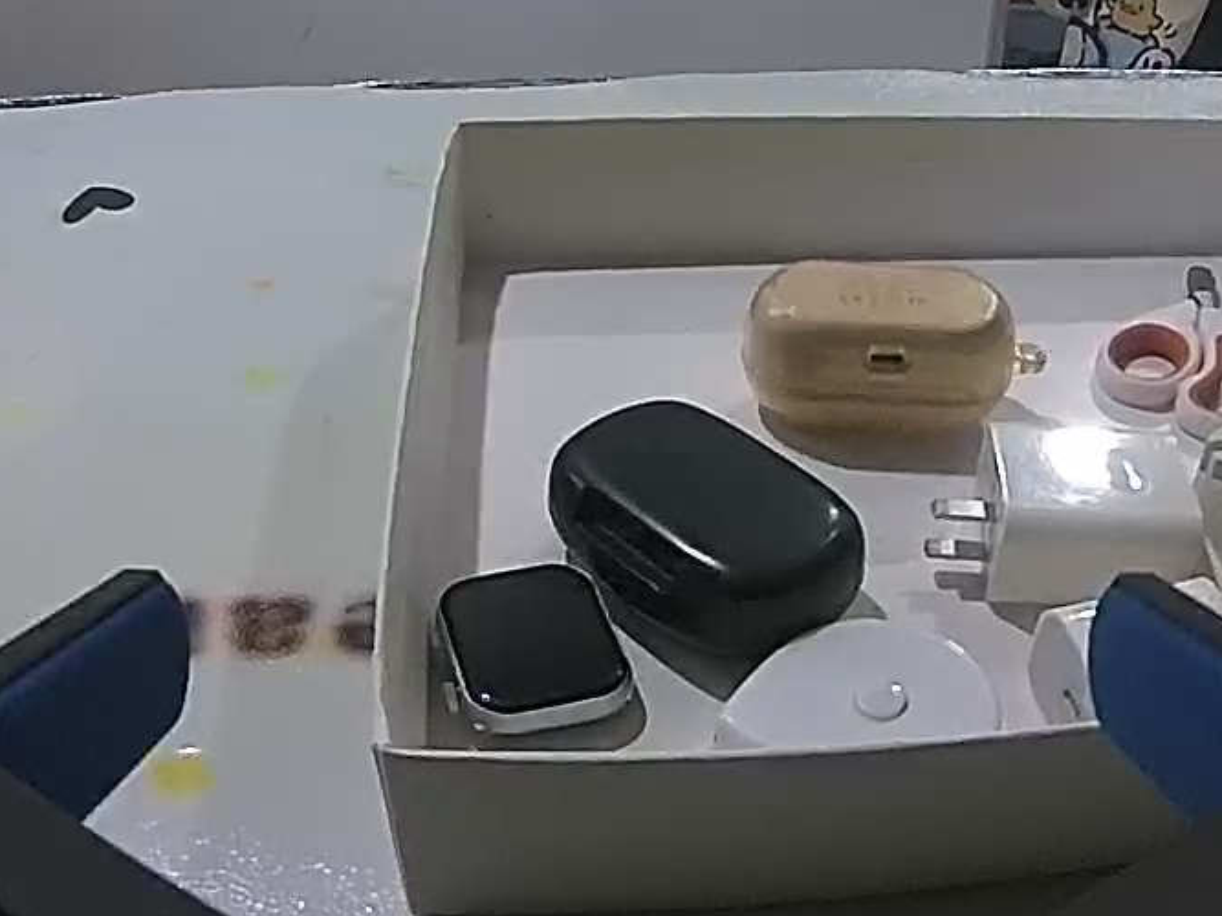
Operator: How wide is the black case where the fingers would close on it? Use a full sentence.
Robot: The span of the black case from edge to edge is 5.2 cm.
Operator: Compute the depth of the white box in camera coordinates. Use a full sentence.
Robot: The camera is separated from the white box by 46.5 cm.
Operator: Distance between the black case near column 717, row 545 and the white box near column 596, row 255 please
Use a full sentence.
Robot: A straight line from the black case near column 717, row 545 to the white box near column 596, row 255 would be 18.6 cm long.
